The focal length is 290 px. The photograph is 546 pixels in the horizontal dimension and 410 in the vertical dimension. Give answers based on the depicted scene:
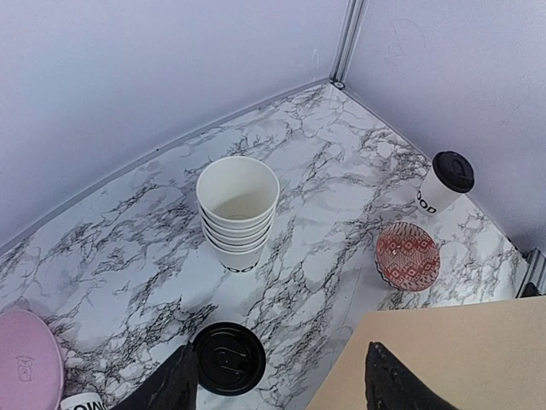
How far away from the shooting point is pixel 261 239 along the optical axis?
334 mm

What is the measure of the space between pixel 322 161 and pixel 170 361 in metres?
0.529

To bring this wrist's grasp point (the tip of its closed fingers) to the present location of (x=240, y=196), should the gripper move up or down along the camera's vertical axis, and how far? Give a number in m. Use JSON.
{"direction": "up", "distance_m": 0.071}

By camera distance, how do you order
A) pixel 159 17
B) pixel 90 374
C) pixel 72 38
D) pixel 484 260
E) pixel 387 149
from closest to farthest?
pixel 72 38, pixel 90 374, pixel 159 17, pixel 484 260, pixel 387 149

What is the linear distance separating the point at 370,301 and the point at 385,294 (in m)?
0.030

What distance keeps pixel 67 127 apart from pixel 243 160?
1.090 feet

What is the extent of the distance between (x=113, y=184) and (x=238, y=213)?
0.306 metres

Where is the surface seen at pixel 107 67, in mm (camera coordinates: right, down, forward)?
(-272, -228, 363)

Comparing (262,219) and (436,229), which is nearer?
(262,219)

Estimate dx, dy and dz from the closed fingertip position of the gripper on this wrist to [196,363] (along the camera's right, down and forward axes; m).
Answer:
(-0.032, 0.005, 0.003)

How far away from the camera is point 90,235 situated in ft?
1.431

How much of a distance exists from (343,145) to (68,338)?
637 millimetres

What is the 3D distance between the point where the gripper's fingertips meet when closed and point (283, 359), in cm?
31.8

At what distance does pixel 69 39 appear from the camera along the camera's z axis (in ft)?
0.942

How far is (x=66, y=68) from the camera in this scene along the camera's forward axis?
314 millimetres

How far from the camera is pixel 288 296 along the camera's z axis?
420 millimetres

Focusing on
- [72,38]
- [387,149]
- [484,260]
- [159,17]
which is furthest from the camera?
[387,149]

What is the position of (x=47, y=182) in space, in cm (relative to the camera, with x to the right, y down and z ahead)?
(-43.1, -5.3, 41.6)

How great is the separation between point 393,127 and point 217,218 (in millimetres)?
631

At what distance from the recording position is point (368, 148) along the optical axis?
606 mm

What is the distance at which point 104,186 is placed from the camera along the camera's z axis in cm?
49.2

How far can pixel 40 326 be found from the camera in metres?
0.323

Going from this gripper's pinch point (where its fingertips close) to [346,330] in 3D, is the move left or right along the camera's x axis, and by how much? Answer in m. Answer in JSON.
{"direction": "right", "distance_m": 0.101}

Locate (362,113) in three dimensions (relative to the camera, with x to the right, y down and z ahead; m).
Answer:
(0.210, -0.245, 0.675)

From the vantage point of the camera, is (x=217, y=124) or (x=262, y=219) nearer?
(x=262, y=219)

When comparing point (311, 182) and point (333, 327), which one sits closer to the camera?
point (333, 327)

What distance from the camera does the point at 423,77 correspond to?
0.580m
